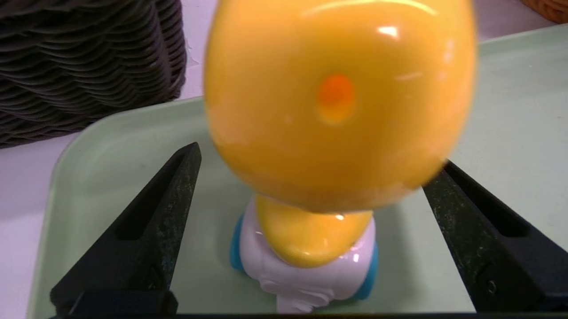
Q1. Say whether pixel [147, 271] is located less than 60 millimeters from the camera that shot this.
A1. no

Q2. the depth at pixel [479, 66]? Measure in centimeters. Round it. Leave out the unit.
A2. 18

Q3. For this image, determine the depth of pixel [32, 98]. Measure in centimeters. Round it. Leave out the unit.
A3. 13

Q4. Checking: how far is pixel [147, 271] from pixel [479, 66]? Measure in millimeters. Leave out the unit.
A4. 216

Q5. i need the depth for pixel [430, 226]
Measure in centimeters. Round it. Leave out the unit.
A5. 14

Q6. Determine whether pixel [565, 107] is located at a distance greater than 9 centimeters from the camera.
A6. yes

